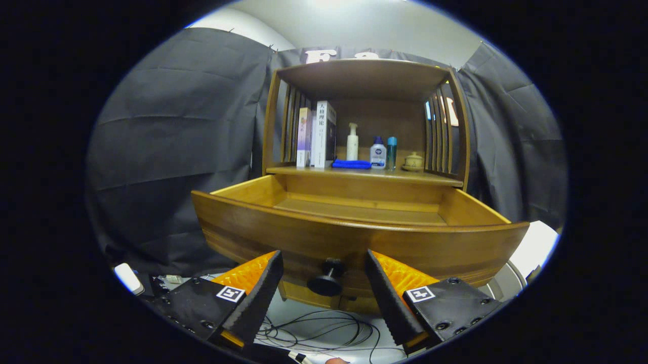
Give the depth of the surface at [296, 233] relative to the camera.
6.5 inches
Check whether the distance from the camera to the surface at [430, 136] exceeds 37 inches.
no
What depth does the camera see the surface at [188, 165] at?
25.8 inches
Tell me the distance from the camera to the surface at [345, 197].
19.7 inches
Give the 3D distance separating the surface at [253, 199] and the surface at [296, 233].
10.9 inches
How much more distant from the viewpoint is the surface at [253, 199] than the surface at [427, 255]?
10.2 inches
